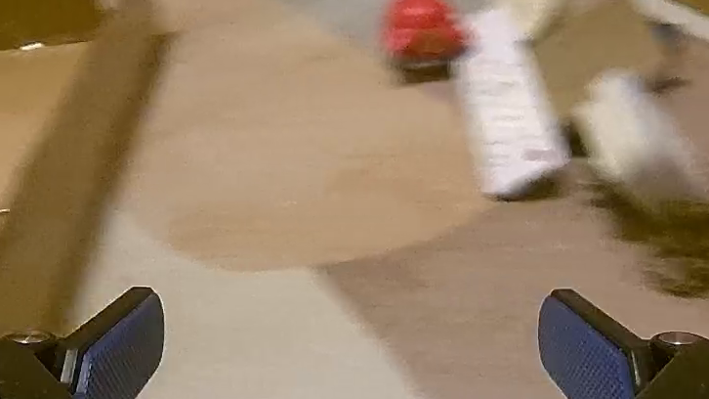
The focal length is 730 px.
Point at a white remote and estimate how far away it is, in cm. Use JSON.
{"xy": [519, 143], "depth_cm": 34.8}
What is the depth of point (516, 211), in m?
0.335
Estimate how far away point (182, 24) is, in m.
0.520
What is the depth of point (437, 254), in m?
0.318
